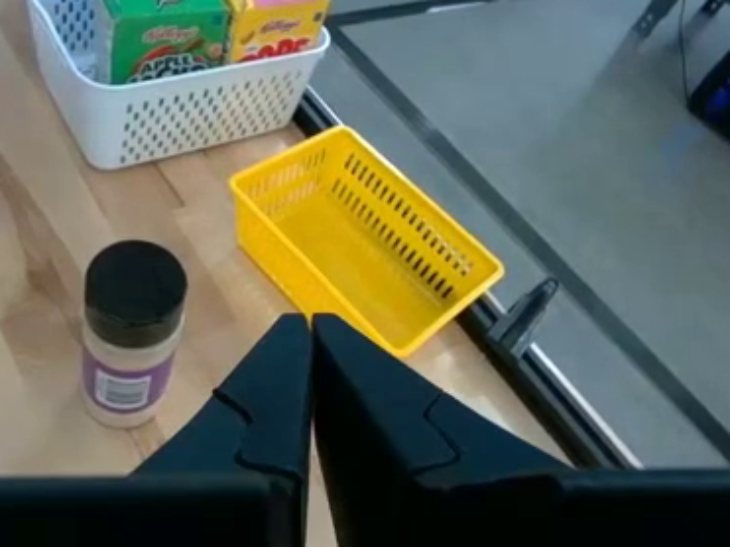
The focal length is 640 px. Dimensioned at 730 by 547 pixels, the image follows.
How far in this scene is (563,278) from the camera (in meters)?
1.75

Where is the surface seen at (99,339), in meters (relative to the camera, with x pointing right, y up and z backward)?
(-0.117, -0.029, -0.270)

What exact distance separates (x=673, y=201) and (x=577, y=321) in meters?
0.69

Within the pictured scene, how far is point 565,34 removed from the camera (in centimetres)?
255.1

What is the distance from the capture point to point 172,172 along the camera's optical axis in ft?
1.48

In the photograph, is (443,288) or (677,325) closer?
(443,288)

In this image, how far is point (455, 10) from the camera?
7.917ft

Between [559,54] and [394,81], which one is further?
[559,54]

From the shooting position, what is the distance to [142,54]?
0.37 m

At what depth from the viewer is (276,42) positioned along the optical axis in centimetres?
42.2

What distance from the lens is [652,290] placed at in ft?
6.02

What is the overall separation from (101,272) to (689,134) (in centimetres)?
248.2

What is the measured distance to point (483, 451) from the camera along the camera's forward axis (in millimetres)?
65

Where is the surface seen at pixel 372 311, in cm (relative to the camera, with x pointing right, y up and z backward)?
(0.3, -2.5, -43.5)

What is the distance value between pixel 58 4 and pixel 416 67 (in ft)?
5.86

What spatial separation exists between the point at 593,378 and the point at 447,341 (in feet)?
4.08

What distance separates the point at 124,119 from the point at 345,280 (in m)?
0.18

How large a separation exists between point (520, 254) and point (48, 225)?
1487 millimetres

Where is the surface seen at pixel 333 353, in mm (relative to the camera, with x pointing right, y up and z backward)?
(-5, -11, -89)

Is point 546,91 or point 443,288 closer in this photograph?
point 443,288

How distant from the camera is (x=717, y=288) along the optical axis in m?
1.93

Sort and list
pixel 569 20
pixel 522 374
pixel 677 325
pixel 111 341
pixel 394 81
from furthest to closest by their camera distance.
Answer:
1. pixel 569 20
2. pixel 394 81
3. pixel 677 325
4. pixel 522 374
5. pixel 111 341

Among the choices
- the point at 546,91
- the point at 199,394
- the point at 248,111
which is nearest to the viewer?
the point at 199,394
